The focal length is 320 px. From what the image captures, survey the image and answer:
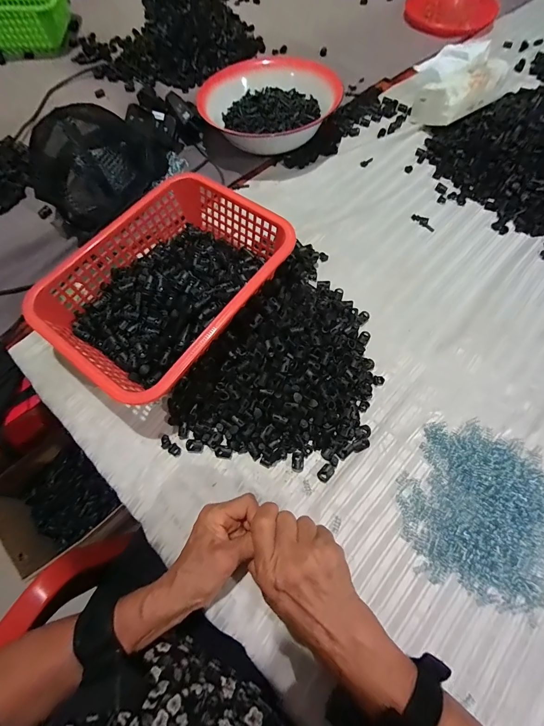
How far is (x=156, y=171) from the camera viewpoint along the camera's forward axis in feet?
1.77

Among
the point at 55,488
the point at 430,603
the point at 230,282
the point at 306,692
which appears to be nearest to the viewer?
the point at 306,692

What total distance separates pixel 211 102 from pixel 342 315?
1.587 feet

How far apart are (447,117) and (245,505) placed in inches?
29.18

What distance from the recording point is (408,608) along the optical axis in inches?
12.97

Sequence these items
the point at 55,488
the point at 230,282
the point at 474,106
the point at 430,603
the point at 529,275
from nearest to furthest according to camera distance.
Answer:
1. the point at 430,603
2. the point at 230,282
3. the point at 529,275
4. the point at 474,106
5. the point at 55,488

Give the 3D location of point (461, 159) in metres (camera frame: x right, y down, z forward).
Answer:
(0.338, -0.361, 0.574)

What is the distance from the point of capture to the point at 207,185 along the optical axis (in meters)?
0.45

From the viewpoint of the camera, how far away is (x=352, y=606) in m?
0.27

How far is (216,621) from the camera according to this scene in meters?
0.32

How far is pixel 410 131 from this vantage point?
24.78 inches

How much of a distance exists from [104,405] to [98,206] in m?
0.31

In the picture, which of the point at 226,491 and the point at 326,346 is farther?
the point at 326,346

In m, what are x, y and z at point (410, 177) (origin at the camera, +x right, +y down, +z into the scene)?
(0.251, -0.336, 0.585)

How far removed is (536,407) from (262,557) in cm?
38.7

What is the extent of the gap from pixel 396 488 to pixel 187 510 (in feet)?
0.79

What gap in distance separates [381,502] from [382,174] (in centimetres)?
55.7

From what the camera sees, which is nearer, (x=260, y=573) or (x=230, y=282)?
(x=260, y=573)

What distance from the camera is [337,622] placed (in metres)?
0.26

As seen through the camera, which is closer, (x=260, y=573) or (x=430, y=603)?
(x=260, y=573)

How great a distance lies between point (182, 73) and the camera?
0.69 metres

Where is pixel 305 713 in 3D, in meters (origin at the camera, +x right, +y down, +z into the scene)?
(0.030, 0.318, 0.293)

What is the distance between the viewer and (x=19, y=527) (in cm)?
68.7
